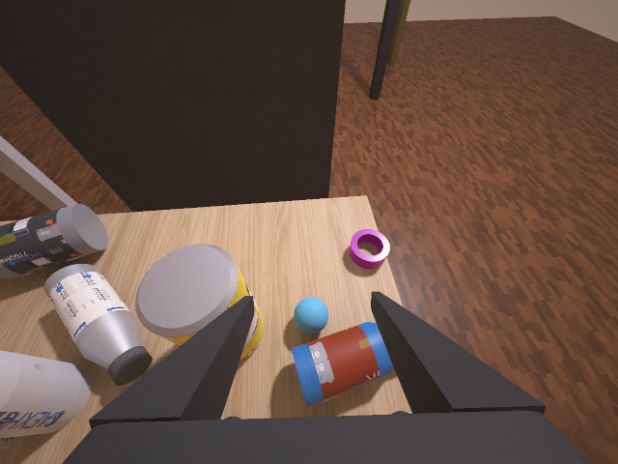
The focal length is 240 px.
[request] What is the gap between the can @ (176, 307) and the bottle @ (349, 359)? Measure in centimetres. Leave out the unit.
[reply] 3.5
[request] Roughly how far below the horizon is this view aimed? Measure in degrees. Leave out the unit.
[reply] 54
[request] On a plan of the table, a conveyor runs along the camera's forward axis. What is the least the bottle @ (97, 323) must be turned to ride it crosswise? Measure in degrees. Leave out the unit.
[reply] 40
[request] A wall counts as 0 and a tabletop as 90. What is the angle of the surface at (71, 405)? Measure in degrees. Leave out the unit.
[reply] 1
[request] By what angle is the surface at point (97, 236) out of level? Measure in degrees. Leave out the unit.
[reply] 90
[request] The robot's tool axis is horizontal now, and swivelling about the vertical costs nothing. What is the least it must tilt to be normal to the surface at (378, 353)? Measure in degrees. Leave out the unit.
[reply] 73
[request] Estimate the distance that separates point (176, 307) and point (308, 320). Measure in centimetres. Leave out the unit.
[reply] 12.2
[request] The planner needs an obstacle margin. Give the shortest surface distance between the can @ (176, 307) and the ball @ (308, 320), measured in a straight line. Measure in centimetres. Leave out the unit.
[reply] 3.3
